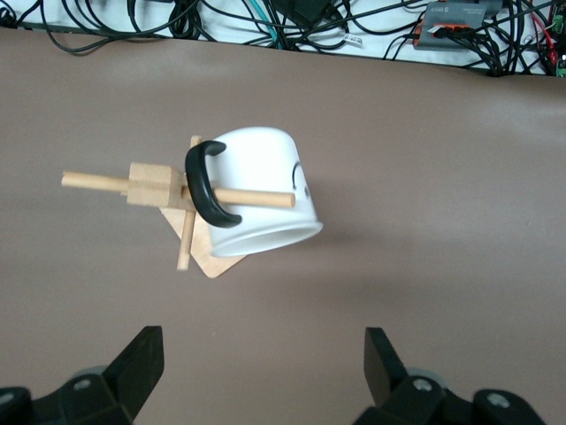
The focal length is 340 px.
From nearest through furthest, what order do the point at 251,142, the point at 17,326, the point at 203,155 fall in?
the point at 203,155
the point at 251,142
the point at 17,326

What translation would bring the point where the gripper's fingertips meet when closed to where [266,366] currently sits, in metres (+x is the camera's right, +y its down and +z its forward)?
(-0.020, 0.176, 0.378)

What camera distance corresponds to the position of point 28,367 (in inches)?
20.75

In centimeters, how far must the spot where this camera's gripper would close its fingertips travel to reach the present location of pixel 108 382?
7.1

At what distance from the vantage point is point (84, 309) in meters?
0.533

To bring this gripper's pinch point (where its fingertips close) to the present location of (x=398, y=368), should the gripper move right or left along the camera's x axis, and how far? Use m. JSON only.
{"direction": "right", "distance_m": 0.049}

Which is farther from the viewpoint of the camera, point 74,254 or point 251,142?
point 74,254

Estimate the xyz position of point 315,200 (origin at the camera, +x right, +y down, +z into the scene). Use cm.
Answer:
(4.7, -2.5, 55.2)

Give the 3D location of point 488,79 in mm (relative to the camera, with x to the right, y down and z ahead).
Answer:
(340, -229, 569)

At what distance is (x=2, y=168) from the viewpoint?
1.750 ft

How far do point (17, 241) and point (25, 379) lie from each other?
214 mm

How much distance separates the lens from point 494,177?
1.854ft

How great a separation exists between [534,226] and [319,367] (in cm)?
42.5

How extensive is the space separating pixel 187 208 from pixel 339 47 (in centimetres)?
44.3

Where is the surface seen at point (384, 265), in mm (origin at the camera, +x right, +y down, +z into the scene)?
(159, 79, 554)

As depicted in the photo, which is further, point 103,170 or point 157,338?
point 103,170

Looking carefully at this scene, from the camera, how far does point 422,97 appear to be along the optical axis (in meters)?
0.563

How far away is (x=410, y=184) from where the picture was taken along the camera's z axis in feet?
1.833

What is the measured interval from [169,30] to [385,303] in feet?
1.842

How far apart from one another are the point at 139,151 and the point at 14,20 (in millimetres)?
286

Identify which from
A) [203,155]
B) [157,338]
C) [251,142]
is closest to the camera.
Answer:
[157,338]

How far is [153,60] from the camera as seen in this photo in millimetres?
547

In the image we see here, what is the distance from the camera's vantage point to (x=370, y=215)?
1.820 ft

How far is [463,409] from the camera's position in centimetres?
10.1

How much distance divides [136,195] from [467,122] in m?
0.550

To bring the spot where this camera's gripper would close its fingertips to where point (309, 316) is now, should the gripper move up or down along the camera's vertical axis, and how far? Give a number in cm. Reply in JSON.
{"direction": "down", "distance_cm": 9.8}

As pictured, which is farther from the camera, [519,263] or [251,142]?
[519,263]
